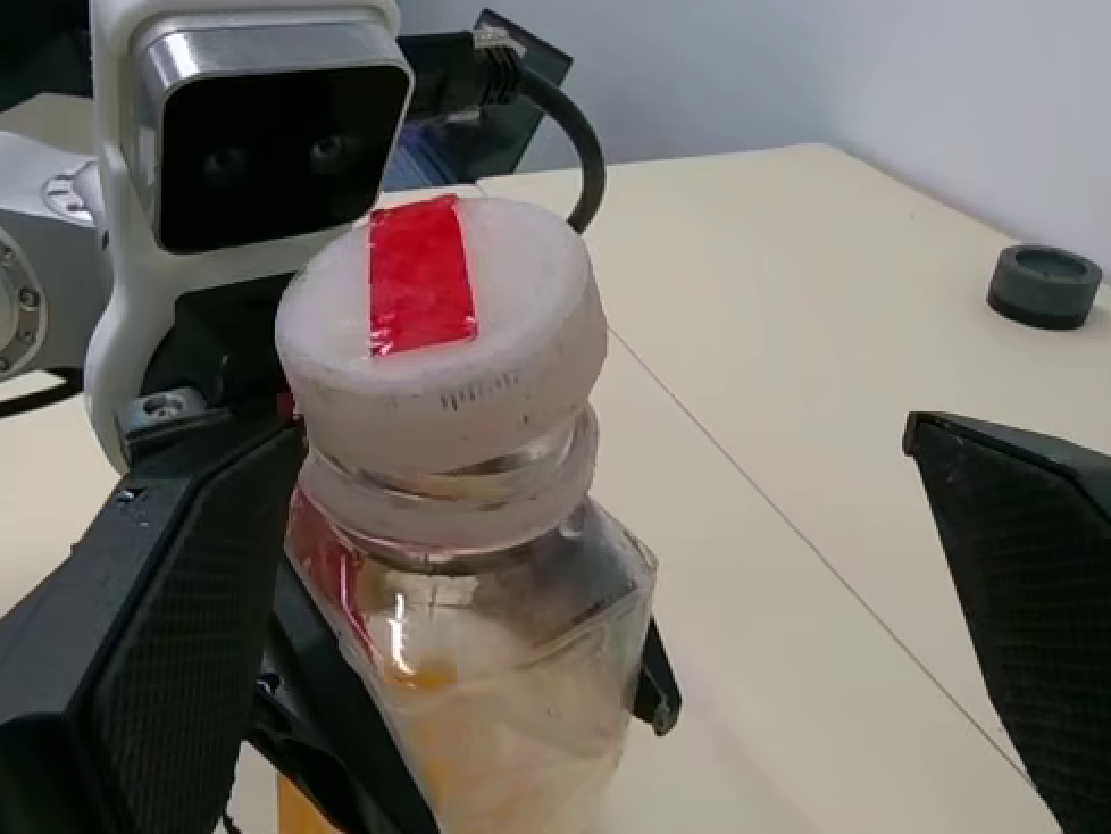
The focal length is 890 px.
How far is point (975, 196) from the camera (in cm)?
72.1
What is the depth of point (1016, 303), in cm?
57.1
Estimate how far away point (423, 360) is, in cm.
9.9
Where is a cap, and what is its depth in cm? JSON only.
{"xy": [455, 403], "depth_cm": 9.7}
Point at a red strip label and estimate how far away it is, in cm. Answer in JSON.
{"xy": [421, 298], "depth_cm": 11.1}
